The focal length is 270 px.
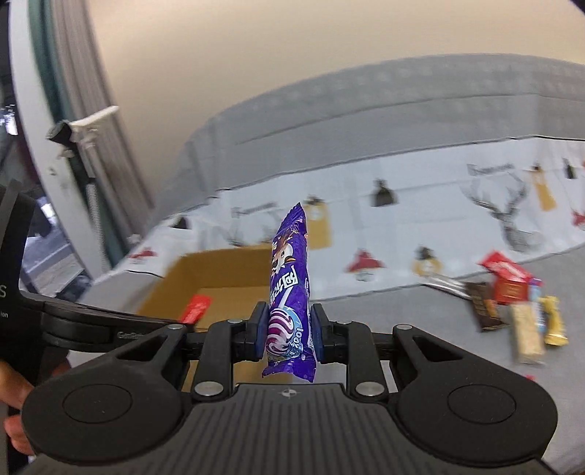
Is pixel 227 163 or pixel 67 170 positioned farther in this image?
pixel 67 170

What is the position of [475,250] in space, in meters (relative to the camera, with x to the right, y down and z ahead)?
(0.399, 0.009, 0.495)

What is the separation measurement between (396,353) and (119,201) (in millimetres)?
1095

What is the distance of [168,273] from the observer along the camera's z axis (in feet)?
1.819

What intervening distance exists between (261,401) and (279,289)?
9.0 centimetres

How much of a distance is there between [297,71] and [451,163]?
1.768 feet

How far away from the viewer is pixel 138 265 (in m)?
0.563

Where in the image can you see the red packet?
[196,308]

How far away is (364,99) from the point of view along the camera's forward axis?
1.991 ft

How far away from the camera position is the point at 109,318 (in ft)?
0.433

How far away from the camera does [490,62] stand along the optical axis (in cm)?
46.9

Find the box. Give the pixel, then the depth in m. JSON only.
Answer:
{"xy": [165, 285], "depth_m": 0.539}

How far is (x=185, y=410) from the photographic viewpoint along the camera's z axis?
50 millimetres

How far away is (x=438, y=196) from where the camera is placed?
552mm

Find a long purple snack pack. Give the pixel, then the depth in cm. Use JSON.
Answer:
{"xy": [288, 289], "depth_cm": 14.1}

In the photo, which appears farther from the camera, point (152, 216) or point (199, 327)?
point (152, 216)

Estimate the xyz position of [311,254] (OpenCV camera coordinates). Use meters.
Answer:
(0.047, 0.019, 0.621)

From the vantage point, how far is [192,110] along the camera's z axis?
0.890 meters

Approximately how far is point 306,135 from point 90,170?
0.747m

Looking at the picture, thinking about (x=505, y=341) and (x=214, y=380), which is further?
(x=505, y=341)
